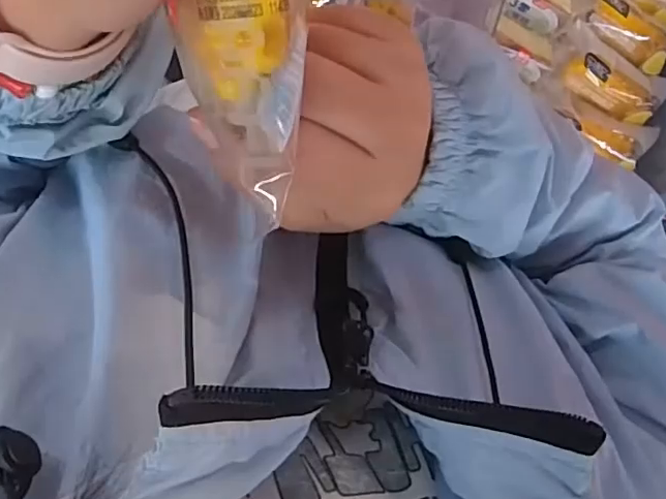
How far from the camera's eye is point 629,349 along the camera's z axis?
0.899 feet

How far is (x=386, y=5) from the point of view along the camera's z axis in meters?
0.601

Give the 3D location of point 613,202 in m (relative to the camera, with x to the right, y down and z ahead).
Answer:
(0.157, -0.020, 0.332)

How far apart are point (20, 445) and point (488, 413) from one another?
0.403 feet

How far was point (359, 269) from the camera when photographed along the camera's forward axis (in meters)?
0.260

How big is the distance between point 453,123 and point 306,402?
128 mm

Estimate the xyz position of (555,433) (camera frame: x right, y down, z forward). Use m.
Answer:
(0.065, 0.055, 0.173)

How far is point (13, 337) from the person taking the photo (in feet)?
0.550

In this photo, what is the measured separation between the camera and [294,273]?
0.790ft

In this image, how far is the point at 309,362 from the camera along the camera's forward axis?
0.693 ft

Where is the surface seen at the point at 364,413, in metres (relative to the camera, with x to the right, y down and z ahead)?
(0.012, 0.058, 0.222)

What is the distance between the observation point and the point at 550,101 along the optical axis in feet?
2.110

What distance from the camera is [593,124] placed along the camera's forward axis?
66.0cm

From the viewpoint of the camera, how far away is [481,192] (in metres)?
0.260
